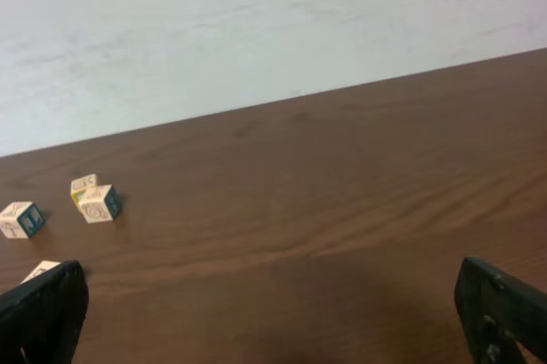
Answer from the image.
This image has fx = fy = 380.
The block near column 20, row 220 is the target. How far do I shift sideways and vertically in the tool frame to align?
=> Left 26.5 cm and down 16.0 cm.
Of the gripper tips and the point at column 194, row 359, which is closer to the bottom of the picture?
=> The point at column 194, row 359.
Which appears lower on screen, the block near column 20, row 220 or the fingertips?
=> The fingertips.
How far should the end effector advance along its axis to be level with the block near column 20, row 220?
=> 26.2 cm.
